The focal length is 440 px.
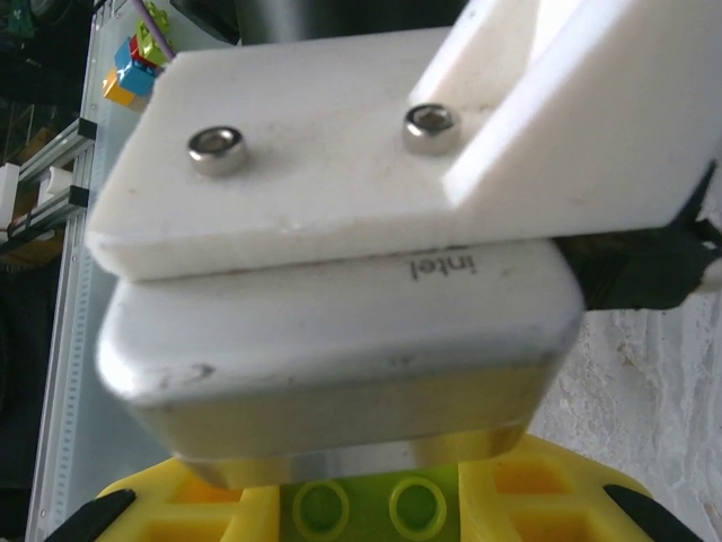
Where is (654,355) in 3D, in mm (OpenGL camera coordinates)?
(143, -41, -214)

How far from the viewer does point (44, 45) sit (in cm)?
201.9

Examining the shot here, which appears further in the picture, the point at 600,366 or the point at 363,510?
the point at 600,366

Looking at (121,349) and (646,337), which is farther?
(646,337)

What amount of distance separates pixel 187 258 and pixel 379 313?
0.016m

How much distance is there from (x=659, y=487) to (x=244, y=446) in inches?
9.35

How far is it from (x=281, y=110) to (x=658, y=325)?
0.232 meters

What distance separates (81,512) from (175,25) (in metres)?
0.659

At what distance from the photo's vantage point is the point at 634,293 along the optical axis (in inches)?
1.74

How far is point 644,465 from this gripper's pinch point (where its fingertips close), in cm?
18.6

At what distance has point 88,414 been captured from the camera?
56.7 centimetres

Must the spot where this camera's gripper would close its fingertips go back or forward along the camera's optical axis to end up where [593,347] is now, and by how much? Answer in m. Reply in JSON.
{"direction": "forward", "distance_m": 0.137}

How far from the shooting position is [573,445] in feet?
0.750

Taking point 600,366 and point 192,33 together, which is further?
point 192,33

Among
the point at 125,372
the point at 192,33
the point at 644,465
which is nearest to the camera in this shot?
the point at 125,372

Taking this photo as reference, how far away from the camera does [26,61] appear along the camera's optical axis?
214.9 centimetres

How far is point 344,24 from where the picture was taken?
0.084 m

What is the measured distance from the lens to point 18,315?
2.768 ft

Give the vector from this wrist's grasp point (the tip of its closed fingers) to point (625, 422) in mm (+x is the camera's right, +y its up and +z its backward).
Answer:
(129, -40, -123)

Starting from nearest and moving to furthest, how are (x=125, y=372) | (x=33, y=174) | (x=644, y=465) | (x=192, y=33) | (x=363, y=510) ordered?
(x=125, y=372), (x=363, y=510), (x=644, y=465), (x=192, y=33), (x=33, y=174)

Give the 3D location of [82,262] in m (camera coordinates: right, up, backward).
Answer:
(-0.419, 0.013, -0.655)

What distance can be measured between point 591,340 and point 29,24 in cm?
257.5

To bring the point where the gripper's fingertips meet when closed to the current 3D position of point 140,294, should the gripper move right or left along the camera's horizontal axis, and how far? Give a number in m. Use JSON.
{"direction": "left", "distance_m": 0.020}

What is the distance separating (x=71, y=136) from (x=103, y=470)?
519 mm

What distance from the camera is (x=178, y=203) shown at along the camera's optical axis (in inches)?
1.47

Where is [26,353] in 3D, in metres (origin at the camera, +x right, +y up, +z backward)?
(-0.634, -0.156, -0.823)

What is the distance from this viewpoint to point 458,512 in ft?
0.188
